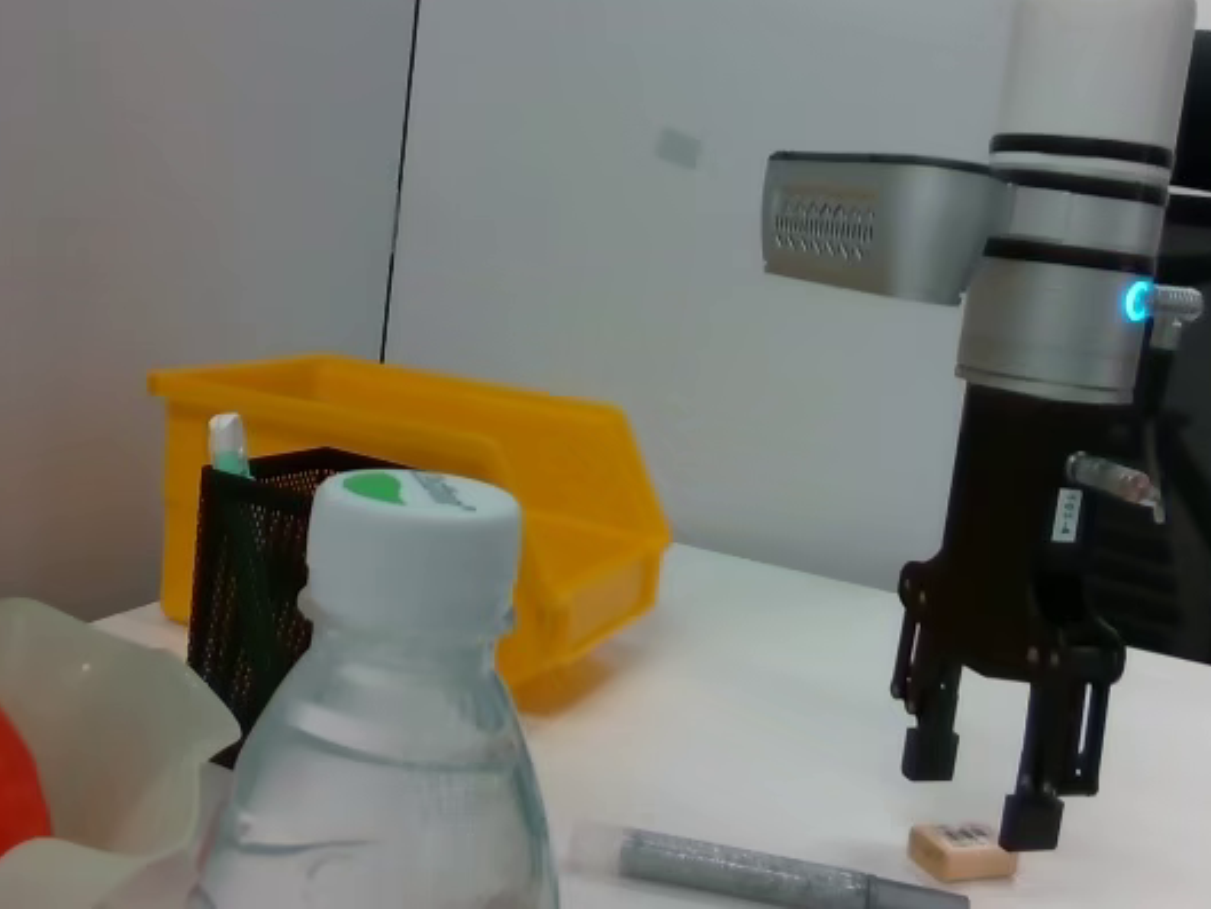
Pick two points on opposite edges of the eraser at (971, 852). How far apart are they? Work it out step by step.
Physical size ~ 3.6 cm
Edge pixels: (909, 852), (1015, 852)
Size in pixels = 1015 - 909 = 106 px
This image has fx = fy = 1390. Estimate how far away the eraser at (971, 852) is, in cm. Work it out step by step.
Distance from the camera = focal length * physical size / size in pixels = 1390 * 3.6 / 106 = 47.2 cm
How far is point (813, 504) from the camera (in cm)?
91.3
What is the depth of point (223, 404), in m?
0.620
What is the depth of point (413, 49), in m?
0.961
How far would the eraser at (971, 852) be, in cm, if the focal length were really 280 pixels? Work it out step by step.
Distance from the camera = focal length * physical size / size in pixels = 280 * 3.6 / 106 = 9.5 cm
